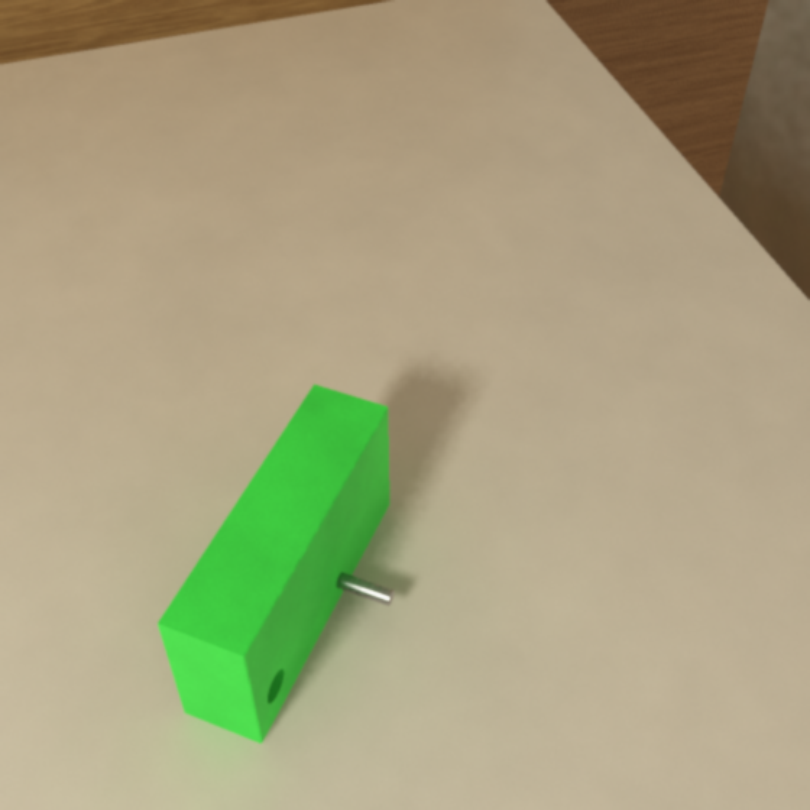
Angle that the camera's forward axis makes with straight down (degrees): 43
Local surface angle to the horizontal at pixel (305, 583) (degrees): 90
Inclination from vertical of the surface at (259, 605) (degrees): 90
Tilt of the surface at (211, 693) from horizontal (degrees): 90
